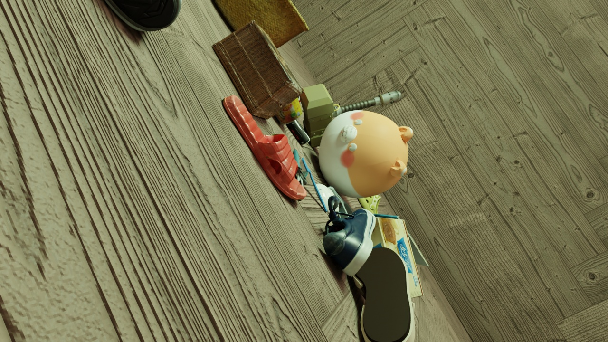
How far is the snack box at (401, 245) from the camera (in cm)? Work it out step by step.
Edge pixels: (390, 218), (411, 297)
Actual size across the line of sight ≈ 20.9 cm
Size in pixels = √((411 − 390)² + (297 − 218)²) = 82 px
Focal length ≈ 440 px
Distance = focal length × actual size / size in pixels = 440 × 20.9 / 82 = 112.1 cm
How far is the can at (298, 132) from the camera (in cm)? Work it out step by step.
Edge pixels: (291, 122), (306, 143)
Actual size across the line of sight ≈ 7.7 cm
Size in pixels = √((306 − 291)² + (143 − 122)²) = 26 px
Distance = focal length × actual size / size in pixels = 440 × 7.7 / 26 = 130.3 cm
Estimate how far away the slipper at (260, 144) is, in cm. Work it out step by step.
Edge pixels: (235, 95), (302, 200)
Actual size across the line of sight ≈ 23.8 cm
Size in pixels = √((302 − 235)² + (200 − 95)²) = 125 px
Distance = focal length × actual size / size in pixels = 440 × 23.8 / 125 = 83.8 cm
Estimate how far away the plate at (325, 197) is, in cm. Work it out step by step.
Edge pixels: (318, 183), (328, 212)
Actual size across the line of sight ≈ 8.1 cm
Size in pixels = √((328 − 318)² + (212 − 183)²) = 31 px
Distance = focal length × actual size / size in pixels = 440 × 8.1 / 31 = 115.0 cm
